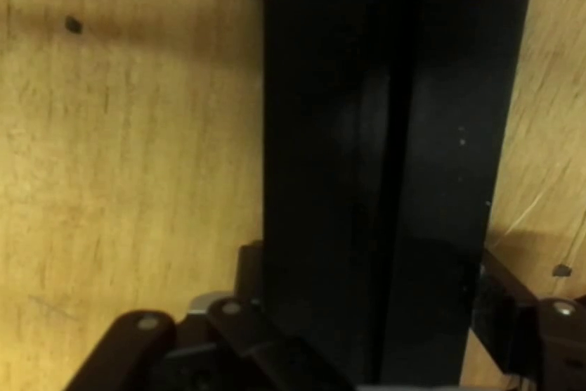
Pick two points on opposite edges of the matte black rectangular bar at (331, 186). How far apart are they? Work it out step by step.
Real span: about 3.1 cm
Opposite edges: (264, 186), (379, 187)
Span in pixels = sqrt((379 - 264)^2 + (187 - 186)^2) = 115 px
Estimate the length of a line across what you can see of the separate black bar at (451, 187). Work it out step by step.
Real span: about 2.5 cm
Opposite edges: (403, 179), (492, 195)
Span in pixels = sqrt((492 - 403)^2 + (195 - 179)^2) = 90 px
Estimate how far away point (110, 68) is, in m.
0.148
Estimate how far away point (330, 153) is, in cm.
13.4
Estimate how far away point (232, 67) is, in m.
0.149
